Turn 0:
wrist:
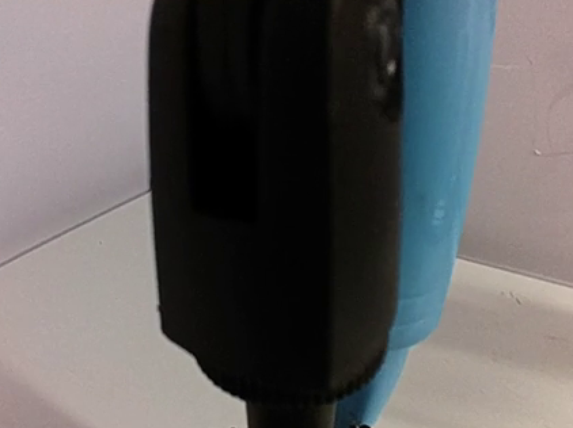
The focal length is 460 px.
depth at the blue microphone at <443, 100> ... 59 mm.
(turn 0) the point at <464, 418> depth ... 247 mm.
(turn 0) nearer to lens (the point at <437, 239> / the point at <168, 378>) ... The point at <437, 239>.
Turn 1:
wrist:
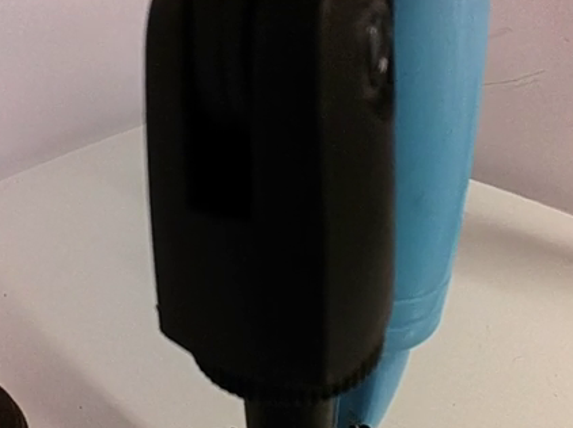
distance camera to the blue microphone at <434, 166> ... 63 mm.
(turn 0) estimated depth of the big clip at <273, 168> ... 38 mm.
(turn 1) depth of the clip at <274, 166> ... 37 mm.
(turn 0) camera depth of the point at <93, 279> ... 364 mm.
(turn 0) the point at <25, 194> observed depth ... 412 mm.
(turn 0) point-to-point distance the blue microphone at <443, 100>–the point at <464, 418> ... 250 mm.
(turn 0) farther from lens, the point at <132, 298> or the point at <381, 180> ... The point at <132, 298>.
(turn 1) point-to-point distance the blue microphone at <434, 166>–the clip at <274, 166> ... 34 mm.
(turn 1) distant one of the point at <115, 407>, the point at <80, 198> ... The point at <80, 198>.
